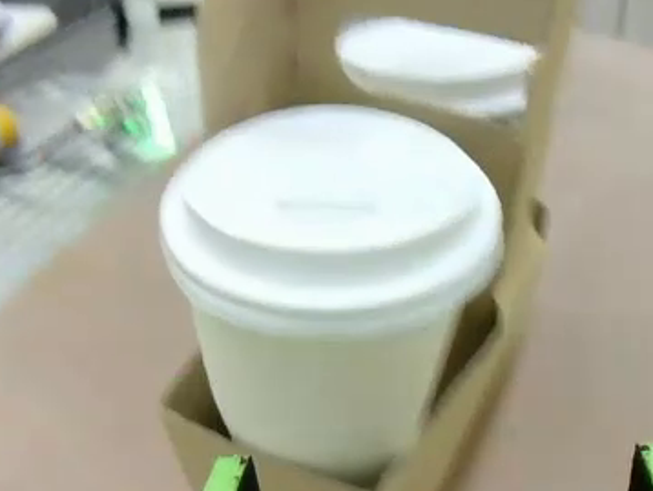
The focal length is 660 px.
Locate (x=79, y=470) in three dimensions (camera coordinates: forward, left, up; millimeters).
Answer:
(291, 121, -104)

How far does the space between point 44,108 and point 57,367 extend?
2.320ft

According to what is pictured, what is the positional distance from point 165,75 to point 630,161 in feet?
1.65

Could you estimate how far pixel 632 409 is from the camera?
30.7 centimetres

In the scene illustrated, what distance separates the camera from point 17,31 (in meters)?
0.93

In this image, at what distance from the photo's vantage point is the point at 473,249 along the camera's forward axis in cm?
15.0

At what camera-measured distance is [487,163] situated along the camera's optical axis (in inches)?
8.00

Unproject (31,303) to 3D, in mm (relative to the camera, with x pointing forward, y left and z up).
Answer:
(383, 183, -33)

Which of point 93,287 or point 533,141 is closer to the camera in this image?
point 533,141

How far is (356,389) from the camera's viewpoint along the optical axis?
6.36 inches

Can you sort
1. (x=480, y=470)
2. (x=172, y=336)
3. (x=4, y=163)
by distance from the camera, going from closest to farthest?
(x=480, y=470) → (x=172, y=336) → (x=4, y=163)

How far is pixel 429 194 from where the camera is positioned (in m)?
0.15

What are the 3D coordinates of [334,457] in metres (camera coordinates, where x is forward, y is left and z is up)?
(0.185, -0.002, -0.061)

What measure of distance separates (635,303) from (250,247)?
0.31m

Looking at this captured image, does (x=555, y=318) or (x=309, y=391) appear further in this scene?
(x=555, y=318)

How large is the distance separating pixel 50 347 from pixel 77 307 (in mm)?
34

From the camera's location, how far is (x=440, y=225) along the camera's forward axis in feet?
0.47

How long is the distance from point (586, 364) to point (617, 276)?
8.3 centimetres

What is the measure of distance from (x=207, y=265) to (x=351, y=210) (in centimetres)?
3.4

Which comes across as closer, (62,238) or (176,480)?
(176,480)

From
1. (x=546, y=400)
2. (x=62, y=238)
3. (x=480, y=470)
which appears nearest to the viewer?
(x=480, y=470)

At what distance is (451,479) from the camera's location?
0.28 metres

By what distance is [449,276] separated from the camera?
5.70 inches
